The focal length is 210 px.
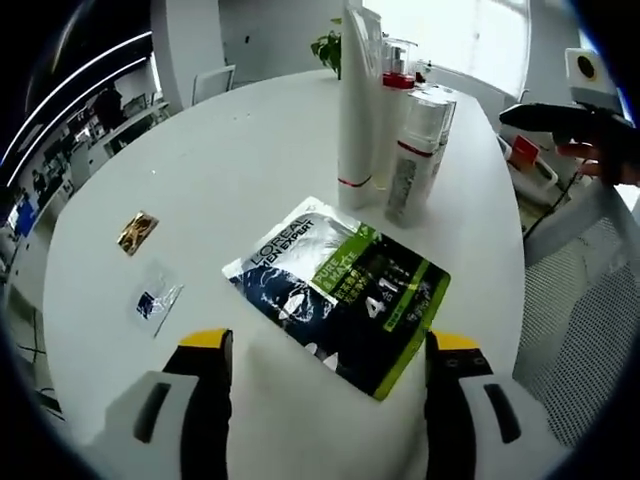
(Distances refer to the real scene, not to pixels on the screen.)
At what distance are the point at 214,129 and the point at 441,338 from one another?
1.801ft

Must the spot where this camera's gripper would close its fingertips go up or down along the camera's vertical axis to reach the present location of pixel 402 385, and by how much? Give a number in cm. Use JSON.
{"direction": "down", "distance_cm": 4.9}

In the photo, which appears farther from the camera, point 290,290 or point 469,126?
point 469,126

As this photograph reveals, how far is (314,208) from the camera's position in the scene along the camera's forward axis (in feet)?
0.70

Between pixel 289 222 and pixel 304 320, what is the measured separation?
0.10 metres

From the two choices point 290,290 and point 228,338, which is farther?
point 290,290

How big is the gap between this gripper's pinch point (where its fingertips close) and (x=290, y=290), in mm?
40

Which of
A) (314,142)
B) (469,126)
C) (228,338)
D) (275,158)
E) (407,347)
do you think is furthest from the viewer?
(469,126)

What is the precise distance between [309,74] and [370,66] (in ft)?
4.03

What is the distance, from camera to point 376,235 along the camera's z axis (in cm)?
18.6

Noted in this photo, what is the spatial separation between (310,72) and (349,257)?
55.10 inches

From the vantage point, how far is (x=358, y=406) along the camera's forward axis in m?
0.10

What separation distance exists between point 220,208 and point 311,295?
15.2 cm

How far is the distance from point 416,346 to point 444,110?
17.2 centimetres

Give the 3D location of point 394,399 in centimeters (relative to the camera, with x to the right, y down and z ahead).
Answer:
(4.6, 10.7, 10.5)

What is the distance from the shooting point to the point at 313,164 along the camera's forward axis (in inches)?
10.67

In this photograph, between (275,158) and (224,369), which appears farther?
(275,158)

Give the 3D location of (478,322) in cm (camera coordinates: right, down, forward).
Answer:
(12.9, 7.0, 13.3)

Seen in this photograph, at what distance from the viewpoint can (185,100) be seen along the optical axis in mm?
1717

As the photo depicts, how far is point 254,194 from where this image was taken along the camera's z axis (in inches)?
9.23

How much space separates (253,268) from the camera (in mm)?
169

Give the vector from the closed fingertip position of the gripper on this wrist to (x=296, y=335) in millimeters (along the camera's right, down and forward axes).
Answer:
(-17, 16, 9)

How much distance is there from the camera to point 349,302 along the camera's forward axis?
148 millimetres

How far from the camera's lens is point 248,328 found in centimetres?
13.9

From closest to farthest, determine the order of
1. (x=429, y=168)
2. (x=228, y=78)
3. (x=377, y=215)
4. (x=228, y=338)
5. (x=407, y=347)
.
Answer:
(x=228, y=338) < (x=407, y=347) < (x=429, y=168) < (x=377, y=215) < (x=228, y=78)

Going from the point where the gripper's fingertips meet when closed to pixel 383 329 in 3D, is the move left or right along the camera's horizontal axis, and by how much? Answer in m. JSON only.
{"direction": "right", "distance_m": 0.044}

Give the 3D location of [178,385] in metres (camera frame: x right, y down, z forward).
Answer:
(-0.055, 0.055, 0.050)
